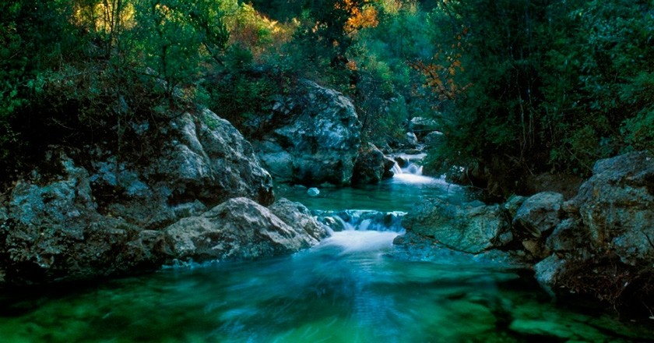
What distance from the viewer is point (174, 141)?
7.79 m

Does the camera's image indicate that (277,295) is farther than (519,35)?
No

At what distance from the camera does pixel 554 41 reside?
328 inches

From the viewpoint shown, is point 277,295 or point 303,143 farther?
point 303,143

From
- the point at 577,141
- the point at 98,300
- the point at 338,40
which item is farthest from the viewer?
the point at 338,40

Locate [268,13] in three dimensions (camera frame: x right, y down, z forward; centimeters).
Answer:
(-388, -1056, 2972)

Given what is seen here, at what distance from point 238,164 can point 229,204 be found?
1530 millimetres

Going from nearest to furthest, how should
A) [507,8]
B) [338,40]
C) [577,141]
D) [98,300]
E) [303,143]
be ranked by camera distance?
[98,300]
[577,141]
[507,8]
[303,143]
[338,40]

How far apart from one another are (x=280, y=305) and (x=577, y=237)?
4.14m

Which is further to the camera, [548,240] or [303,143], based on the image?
[303,143]

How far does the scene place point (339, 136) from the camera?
50.5 ft

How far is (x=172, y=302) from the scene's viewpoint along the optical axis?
5.46 m

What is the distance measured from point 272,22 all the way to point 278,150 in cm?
976

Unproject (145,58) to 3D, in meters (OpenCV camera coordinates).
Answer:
(-3.32, -2.06, 8.11)

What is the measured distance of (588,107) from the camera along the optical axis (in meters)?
8.45

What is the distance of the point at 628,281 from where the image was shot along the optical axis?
5.18m

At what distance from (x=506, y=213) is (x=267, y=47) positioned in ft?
45.7

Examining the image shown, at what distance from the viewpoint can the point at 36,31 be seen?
6742 millimetres

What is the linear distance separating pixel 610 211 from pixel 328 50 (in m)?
14.5

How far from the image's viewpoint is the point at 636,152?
5.89m

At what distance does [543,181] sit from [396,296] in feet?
16.6

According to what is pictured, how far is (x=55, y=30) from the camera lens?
7.21 m

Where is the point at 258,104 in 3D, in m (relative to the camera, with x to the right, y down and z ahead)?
(-2.43, -2.35, 15.66)
